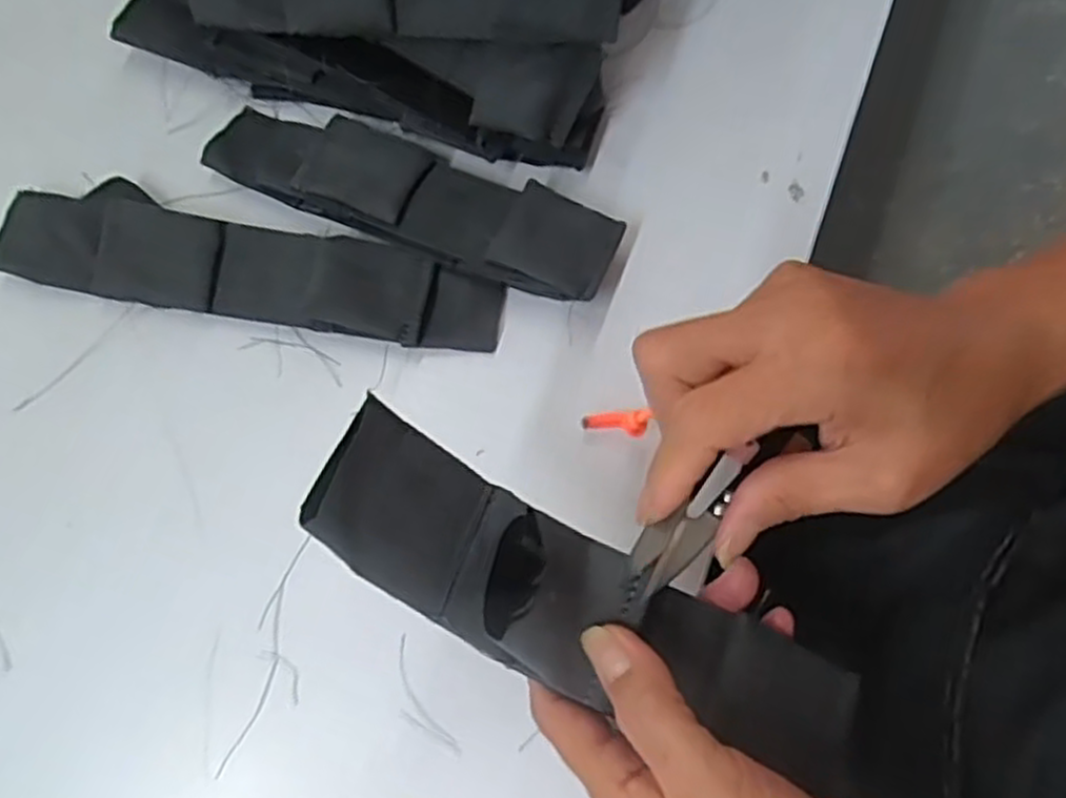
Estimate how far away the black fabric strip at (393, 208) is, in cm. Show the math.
Edge pixels: (216, 133), (610, 267)
Actual size ≈ 19.5 cm
Size in the image = √((610 - 216)² + (267 - 133)²) = 416 px
Focal length ≈ 810 px
Distance = focal length × actual size / size in the image = 810 × 19.5 / 416 = 38.0 cm
